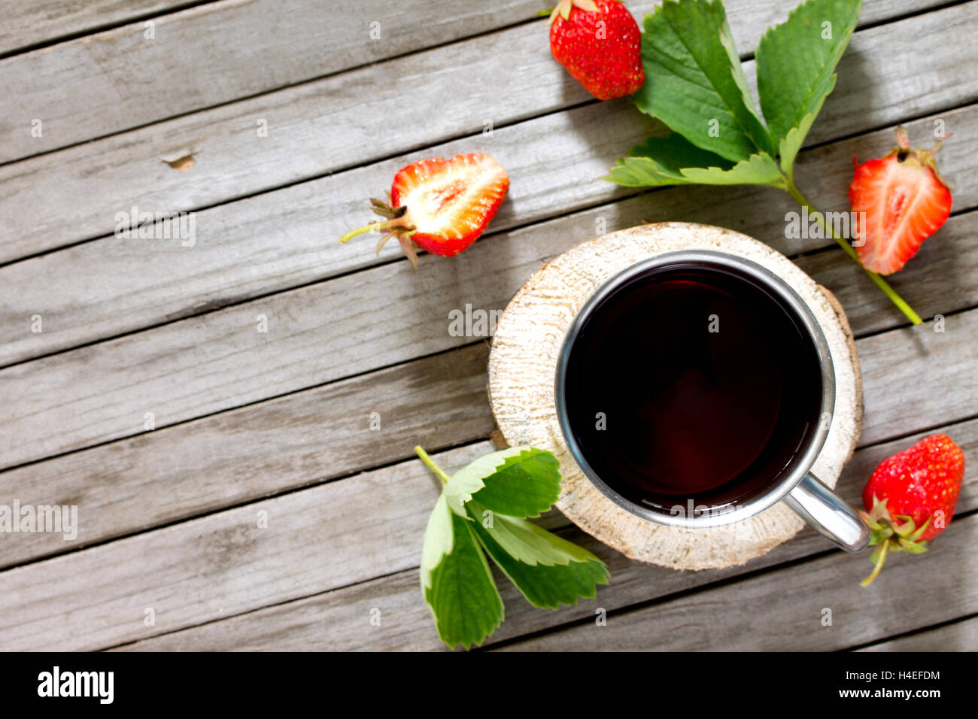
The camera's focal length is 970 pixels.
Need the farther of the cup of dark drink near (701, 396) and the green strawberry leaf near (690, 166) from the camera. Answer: The green strawberry leaf.
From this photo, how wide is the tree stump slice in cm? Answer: About 12.8 cm.
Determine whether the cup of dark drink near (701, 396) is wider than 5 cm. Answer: Yes.
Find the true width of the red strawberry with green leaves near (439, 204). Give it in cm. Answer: About 3.4 cm.
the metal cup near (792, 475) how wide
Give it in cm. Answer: About 7.0 cm.
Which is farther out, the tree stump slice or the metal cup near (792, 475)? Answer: The tree stump slice.
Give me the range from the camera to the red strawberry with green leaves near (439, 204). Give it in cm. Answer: About 33.2 cm.
